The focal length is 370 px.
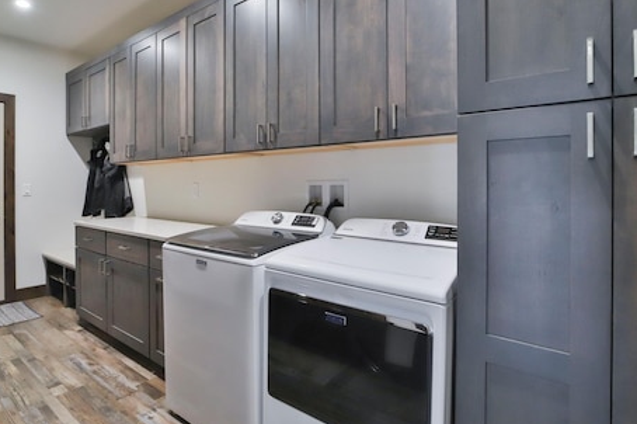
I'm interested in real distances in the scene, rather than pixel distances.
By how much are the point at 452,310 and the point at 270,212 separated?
1.28m

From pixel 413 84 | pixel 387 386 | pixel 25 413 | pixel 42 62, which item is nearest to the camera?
pixel 387 386

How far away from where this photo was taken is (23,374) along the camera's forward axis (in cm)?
226

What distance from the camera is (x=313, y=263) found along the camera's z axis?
1441 mm

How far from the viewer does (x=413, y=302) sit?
121 centimetres

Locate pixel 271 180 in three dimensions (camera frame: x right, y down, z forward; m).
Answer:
(-0.32, -0.21, 2.43)

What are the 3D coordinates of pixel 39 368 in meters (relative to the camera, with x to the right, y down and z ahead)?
(-1.84, 1.03, 2.34)

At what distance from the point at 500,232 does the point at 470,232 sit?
0.24ft

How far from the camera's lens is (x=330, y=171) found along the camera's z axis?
218cm

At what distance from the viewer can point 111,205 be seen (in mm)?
3519

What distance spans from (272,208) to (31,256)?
9.39 feet

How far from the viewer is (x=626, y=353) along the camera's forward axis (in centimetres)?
97

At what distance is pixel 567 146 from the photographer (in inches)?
38.9

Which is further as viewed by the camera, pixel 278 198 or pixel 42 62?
pixel 42 62

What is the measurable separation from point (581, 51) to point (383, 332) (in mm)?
932

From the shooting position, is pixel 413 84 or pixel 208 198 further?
pixel 208 198

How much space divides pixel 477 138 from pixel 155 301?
6.60ft

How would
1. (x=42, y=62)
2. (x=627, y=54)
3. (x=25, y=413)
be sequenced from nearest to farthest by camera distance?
(x=627, y=54), (x=25, y=413), (x=42, y=62)

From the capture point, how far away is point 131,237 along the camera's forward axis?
2.40m

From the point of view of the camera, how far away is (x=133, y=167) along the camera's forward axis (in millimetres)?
3525

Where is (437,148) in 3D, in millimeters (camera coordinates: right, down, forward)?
(552, -313, 1847)

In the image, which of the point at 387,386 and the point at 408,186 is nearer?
the point at 387,386

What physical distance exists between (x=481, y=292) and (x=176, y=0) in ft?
9.80
